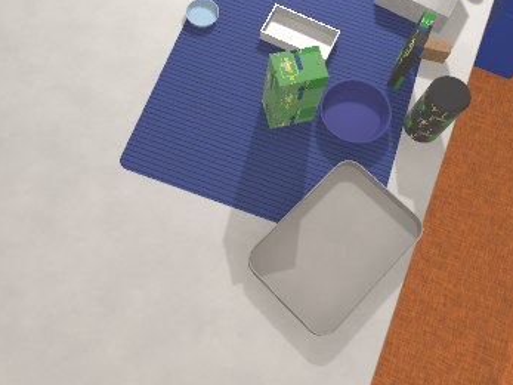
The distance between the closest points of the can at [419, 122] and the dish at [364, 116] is 28 millimetres.
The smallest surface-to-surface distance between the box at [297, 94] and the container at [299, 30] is 68 millimetres.
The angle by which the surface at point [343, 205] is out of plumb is 90°.
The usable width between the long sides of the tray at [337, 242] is 172 millimetres.
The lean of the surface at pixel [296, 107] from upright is 0°.
